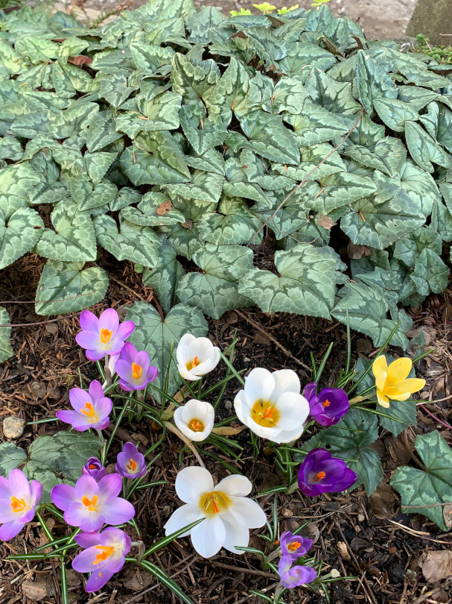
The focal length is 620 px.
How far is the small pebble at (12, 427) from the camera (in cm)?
50.0
